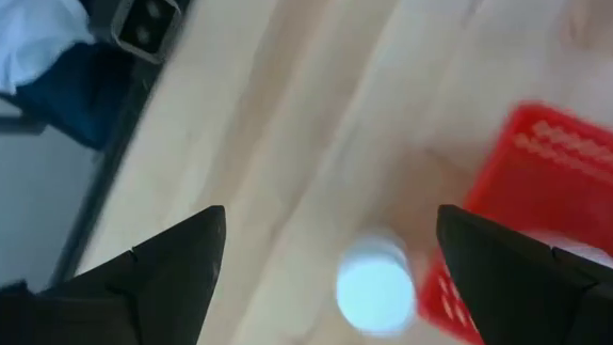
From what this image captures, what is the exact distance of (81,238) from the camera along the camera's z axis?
31.2 centimetres

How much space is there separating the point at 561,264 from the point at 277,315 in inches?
8.09

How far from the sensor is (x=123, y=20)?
21.6 centimetres

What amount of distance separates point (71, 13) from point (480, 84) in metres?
0.67

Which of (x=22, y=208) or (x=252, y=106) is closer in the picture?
(x=252, y=106)

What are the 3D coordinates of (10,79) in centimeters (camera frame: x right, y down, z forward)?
(-51.0, -16.0, 58.9)

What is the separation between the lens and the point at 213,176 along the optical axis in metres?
0.26

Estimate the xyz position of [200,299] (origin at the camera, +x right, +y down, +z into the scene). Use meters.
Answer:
(-0.026, 0.031, 0.087)

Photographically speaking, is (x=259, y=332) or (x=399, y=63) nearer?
(x=399, y=63)

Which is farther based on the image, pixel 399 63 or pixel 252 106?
pixel 252 106

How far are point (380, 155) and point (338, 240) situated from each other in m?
0.06

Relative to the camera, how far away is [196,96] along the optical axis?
0.859 ft

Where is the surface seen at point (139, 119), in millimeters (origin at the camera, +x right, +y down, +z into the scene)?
(-131, -42, 270)

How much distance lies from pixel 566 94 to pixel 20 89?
812 millimetres

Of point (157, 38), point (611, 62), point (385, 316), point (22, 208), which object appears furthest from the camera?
point (22, 208)

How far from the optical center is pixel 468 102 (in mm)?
216

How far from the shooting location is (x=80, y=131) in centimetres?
61.8

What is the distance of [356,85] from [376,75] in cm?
1.5

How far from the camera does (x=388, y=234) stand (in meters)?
0.23

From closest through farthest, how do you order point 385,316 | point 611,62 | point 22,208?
1. point 385,316
2. point 611,62
3. point 22,208

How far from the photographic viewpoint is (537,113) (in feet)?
0.52

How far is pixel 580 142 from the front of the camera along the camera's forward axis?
7.16 inches

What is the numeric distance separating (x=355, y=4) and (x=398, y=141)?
0.10 m
